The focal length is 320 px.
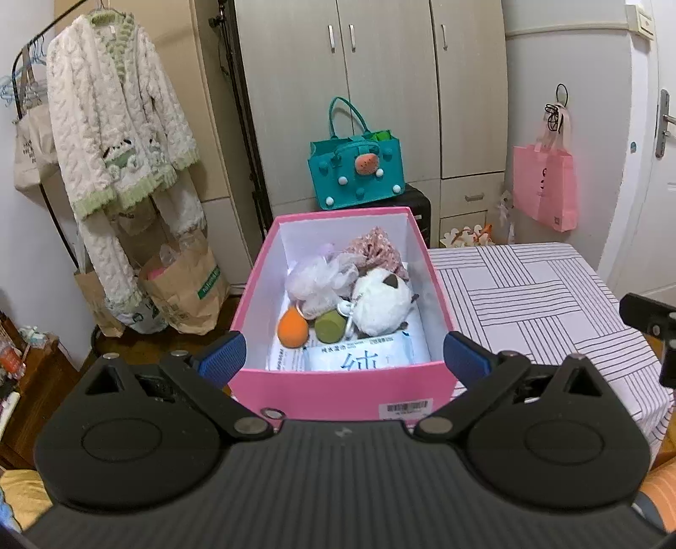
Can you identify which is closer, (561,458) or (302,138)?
(561,458)

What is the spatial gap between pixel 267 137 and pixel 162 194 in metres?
0.458

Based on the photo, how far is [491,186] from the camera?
1.306 metres

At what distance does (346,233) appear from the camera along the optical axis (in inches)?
19.10

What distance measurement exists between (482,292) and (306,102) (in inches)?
34.65

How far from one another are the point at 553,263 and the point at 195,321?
1143mm

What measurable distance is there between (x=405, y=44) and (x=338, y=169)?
1.811 ft

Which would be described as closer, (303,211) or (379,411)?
(379,411)

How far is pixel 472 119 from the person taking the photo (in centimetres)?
111.9

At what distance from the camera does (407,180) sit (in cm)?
122.8

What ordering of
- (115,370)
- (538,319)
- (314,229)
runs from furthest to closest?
(314,229), (538,319), (115,370)

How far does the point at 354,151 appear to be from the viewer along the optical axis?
0.937 metres

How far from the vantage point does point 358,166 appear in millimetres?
930

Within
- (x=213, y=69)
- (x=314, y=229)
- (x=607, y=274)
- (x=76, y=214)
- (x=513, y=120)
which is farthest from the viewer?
(x=513, y=120)

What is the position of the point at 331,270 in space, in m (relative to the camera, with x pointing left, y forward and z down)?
(0.012, 0.378, 0.012)

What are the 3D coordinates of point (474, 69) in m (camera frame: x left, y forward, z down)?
(-0.527, 1.003, -0.758)

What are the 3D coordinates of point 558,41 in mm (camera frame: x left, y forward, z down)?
(-747, 685, -756)

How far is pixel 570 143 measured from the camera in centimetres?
80.8

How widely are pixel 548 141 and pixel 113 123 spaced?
140.3cm

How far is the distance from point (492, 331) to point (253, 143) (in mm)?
1017

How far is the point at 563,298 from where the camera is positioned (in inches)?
16.01

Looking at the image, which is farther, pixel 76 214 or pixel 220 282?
pixel 220 282

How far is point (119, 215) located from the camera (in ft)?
3.686
